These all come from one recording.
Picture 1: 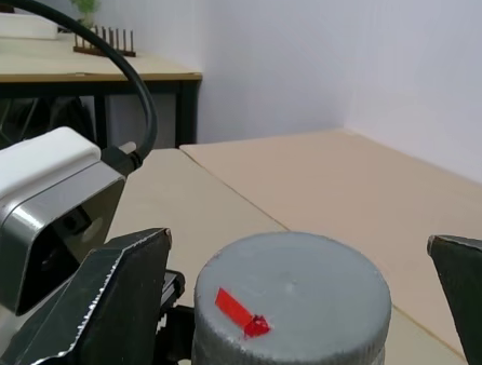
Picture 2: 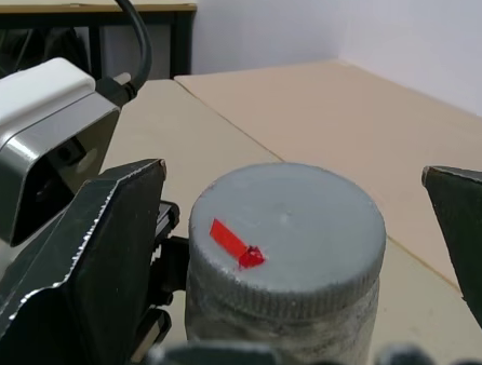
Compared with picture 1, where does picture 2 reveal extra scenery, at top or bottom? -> bottom
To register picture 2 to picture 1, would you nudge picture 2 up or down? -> down
